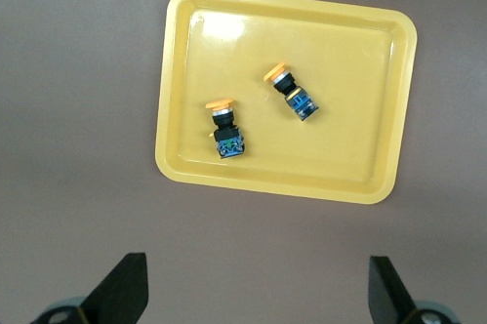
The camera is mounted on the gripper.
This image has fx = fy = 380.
<question>How far the fingers are from the yellow tray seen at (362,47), in cm? No need to be exact. Leave out the unit.</question>
<answer>42</answer>
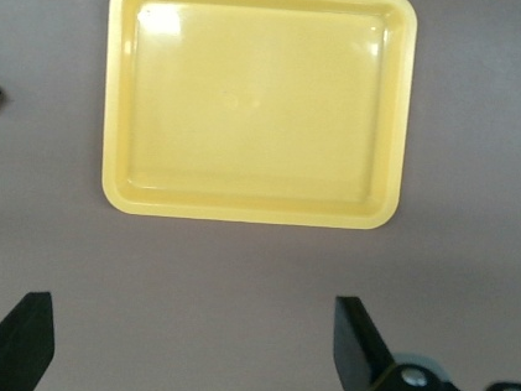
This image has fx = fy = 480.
<question>How far the fingers are from the yellow tray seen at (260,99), in cm? No need to be exact. Leave out the unit.</question>
<answer>40</answer>
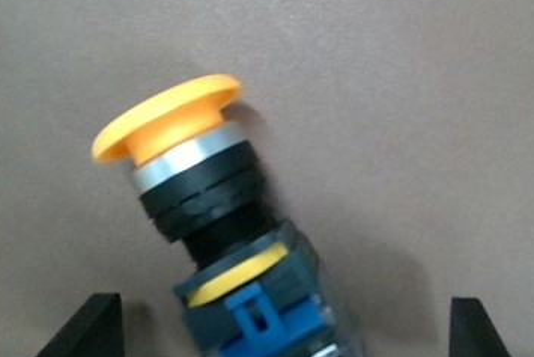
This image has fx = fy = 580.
<question>How far the fingers are from the round yellow-capped button seen at (221,217), in cm? No need to be exact. Leave out the unit.</question>
<answer>5</answer>
